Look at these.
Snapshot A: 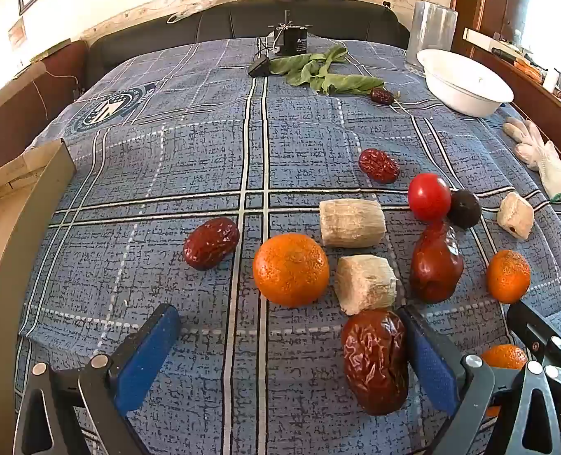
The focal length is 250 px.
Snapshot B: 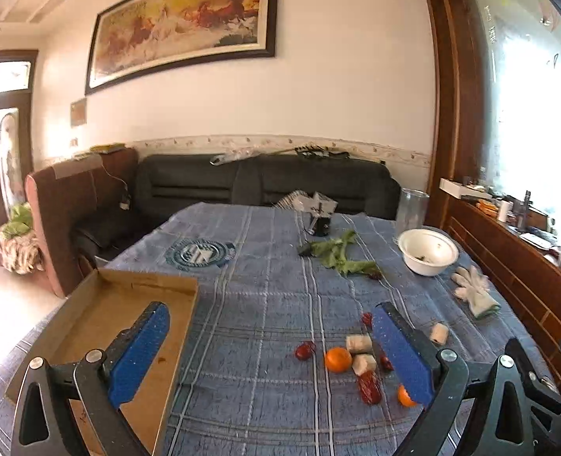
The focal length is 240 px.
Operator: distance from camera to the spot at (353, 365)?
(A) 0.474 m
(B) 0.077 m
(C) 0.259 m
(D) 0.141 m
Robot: (C) 0.259 m
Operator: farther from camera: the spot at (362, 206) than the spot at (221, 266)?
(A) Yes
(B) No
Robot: (A) Yes
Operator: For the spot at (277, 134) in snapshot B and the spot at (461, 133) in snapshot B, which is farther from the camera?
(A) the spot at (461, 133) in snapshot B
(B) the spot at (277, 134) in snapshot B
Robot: (B) the spot at (277, 134) in snapshot B
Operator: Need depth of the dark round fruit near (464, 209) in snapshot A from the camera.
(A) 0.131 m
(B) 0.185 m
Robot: (A) 0.131 m
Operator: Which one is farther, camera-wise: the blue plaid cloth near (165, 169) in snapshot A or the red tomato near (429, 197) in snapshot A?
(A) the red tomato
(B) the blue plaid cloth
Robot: (B) the blue plaid cloth
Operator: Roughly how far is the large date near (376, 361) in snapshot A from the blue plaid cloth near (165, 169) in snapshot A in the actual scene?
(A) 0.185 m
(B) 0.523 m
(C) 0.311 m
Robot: (A) 0.185 m
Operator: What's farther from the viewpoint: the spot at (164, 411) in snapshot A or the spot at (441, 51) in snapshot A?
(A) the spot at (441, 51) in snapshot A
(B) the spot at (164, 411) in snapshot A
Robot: (A) the spot at (441, 51) in snapshot A
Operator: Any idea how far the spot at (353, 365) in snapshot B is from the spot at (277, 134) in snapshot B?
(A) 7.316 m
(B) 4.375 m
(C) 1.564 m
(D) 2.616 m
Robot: (C) 1.564 m
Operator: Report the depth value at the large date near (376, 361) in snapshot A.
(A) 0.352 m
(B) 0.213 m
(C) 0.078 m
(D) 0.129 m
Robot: (C) 0.078 m
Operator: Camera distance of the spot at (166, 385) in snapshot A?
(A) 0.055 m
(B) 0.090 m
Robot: (B) 0.090 m
